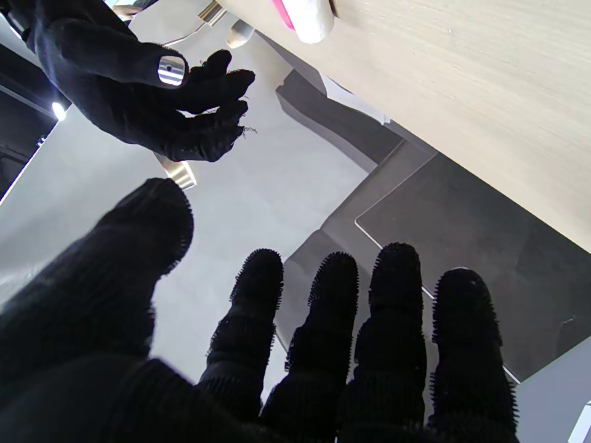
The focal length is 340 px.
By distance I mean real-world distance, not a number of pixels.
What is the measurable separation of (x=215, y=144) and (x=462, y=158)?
315 mm

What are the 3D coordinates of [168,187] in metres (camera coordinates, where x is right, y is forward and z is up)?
(-0.031, 0.082, 0.008)

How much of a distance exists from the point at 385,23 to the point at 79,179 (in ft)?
3.082

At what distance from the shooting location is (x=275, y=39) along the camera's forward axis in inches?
26.30

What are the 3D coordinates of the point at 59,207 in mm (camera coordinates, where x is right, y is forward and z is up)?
(-682, 947, 39)

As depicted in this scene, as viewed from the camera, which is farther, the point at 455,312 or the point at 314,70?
the point at 314,70

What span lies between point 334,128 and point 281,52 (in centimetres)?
25.0

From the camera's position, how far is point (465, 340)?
101 millimetres

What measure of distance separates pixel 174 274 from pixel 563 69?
654 mm

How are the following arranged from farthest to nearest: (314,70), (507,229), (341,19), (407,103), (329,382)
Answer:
1. (314,70)
2. (507,229)
3. (407,103)
4. (341,19)
5. (329,382)

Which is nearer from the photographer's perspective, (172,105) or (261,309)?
(261,309)

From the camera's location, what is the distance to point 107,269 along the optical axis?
0.063 meters

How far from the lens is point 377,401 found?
91mm

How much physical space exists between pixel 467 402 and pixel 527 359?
1.336 feet

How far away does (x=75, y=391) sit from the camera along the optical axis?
0.157ft

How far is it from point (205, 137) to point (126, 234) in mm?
195

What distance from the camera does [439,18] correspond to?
25.2cm

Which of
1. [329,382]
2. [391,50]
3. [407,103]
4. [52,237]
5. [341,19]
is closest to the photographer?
[329,382]

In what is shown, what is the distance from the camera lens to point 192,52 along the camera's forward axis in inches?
33.70

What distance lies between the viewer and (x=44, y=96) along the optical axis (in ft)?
16.622

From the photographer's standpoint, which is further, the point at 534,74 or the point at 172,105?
the point at 172,105

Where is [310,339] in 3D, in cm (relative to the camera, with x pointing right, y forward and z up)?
(0.5, 11.5, -4.1)

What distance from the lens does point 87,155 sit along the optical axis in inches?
36.73
